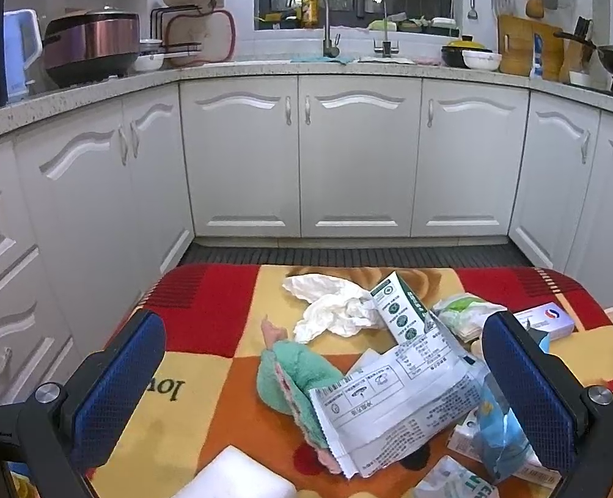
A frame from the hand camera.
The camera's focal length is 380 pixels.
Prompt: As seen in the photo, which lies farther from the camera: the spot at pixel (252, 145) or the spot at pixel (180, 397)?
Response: The spot at pixel (252, 145).

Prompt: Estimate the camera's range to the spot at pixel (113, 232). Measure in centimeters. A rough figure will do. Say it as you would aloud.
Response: Eighty-nine centimetres.

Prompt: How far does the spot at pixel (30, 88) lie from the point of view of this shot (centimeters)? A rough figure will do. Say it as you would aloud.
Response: Ninety-one centimetres.

